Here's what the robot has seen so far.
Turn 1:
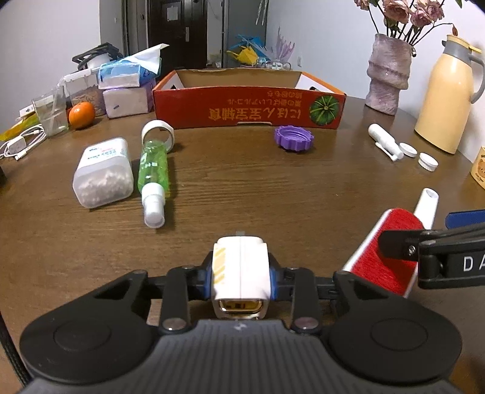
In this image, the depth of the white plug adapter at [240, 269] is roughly 11 cm.
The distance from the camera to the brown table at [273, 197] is 24 cm.
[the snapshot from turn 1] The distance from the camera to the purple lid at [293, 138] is 31 cm.
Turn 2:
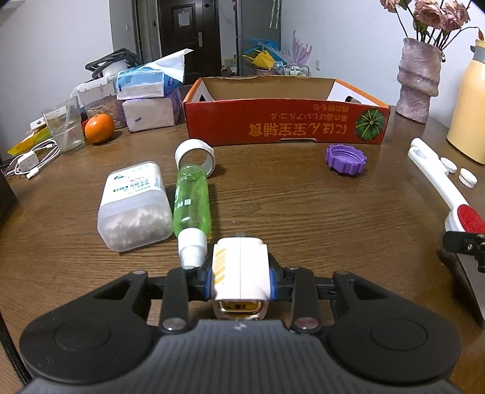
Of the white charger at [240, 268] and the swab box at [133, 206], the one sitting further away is the swab box.
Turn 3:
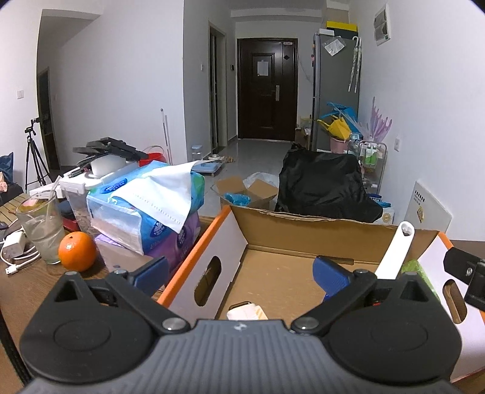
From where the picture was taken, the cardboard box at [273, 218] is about 31 cm away.
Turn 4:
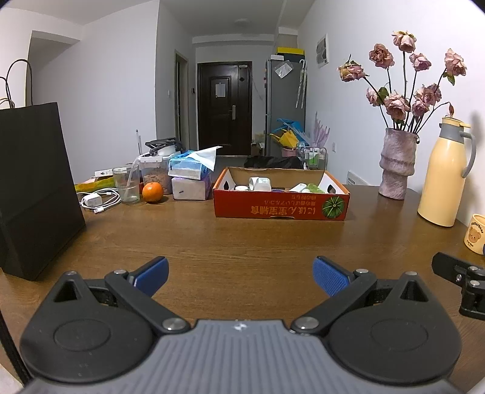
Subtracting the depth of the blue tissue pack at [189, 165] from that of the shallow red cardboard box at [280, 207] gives -9 cm.
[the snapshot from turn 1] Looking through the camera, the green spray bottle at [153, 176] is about 21 cm away.
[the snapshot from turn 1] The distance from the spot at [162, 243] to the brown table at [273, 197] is 12 cm.
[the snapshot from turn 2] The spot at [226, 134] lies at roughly 32 cm from the camera.
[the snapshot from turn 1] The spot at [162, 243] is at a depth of 19 cm.
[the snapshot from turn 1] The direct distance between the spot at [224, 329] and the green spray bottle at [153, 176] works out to 19 cm.
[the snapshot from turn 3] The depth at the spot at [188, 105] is 248 cm.
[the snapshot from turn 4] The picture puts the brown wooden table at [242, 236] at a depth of 48 cm.
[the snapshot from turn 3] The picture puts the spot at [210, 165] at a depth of 281 cm.
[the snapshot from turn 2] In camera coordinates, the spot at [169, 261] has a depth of 18 cm.
